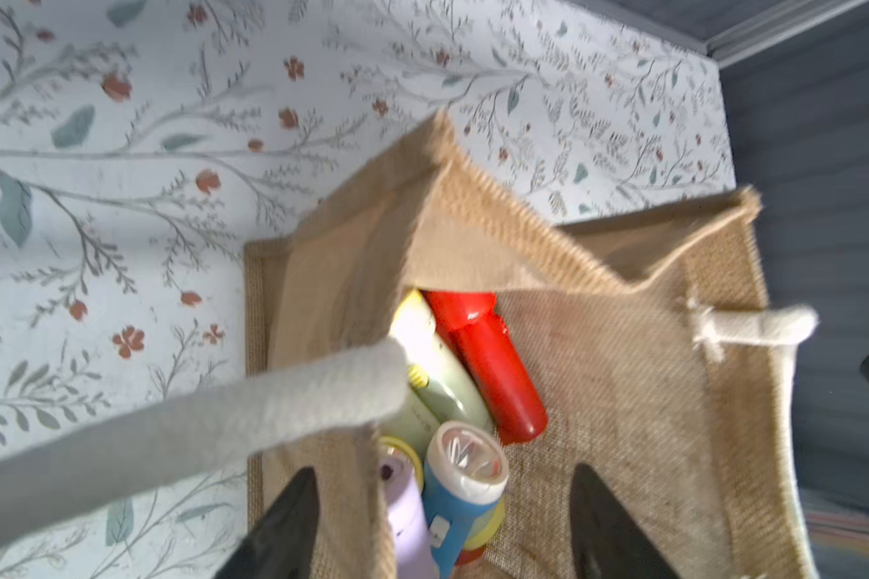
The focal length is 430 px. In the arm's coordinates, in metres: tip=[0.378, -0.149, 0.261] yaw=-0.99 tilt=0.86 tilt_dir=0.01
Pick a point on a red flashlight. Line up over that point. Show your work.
Red flashlight: pixel (466, 316)
Where the gripper would land: (251, 391)
Error right in the picture ≈ 0.105 m
Error up in the picture ≈ 0.045 m
Picture right, in the arm's axes = (cos(yaw), sin(yaw)) = (cos(-0.99), sin(-0.99)) = (0.549, -0.836)
Picture up, in the arm's axes = (-sin(yaw), cos(yaw)) = (0.836, 0.549)
Move = error right · picture right + error up · picture up = 0.105 · (0.549, -0.836) + 0.045 · (0.836, 0.549) = (0.095, -0.063) m
Goal = tip + move = (0.378, -0.149) + (0.095, -0.063) = (0.473, -0.212) m
Distance to move = √(0.095² + (-0.063)²) = 0.114 m
Lined up before the move (within 0.02 m)? 0.114 ≥ 0.02, so no
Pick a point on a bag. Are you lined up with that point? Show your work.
Bag: pixel (677, 423)
Where the gripper would land: (251, 391)
Error right in the picture ≈ 0.183 m
Error up in the picture ≈ -0.010 m
Picture right, in the arm's axes = (cos(yaw), sin(yaw)) = (cos(-0.99), sin(-0.99)) = (0.549, -0.836)
Picture up, in the arm's axes = (-sin(yaw), cos(yaw)) = (0.836, 0.549)
Move = error right · picture right + error up · picture up = 0.183 · (0.549, -0.836) + (-0.010) · (0.836, 0.549) = (0.092, -0.158) m
Goal = tip + move = (0.378, -0.149) + (0.092, -0.158) = (0.470, -0.307) m
Distance to move = √(0.092² + (-0.158)²) = 0.183 m
Lined up (within 0.02 m)? 0.183 ≥ 0.02, so no
